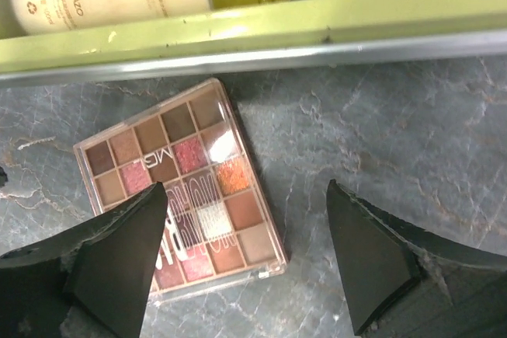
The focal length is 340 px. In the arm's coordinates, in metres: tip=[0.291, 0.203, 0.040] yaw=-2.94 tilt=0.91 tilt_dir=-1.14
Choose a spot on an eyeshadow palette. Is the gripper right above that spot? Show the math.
Eyeshadow palette: at (176, 145)
Where the gripper would land: (261, 183)
Offset right in the image: about -0.049 m
Offset up in the image: about 0.020 m
Image right, in the arm's axes = (cos(yaw), sin(yaw)) = (cos(-2.94), sin(-2.94)) = (-0.980, -0.200)
Image up, in the arm's axes = (-sin(yaw), cos(yaw)) = (0.200, -0.980)
Move = offset right * image right + offset up * image up = -0.049 * (-0.980, -0.200) + 0.020 * (0.200, -0.980) = (0.052, -0.010) m
New position = tip + move = (0.291, 0.203) + (0.052, -0.010) = (0.343, 0.193) m
Length of the move = sqrt(0.052^2 + (-0.010)^2) = 0.053 m
Lined up (within 0.02 m)? 0.053 >= 0.02, so no
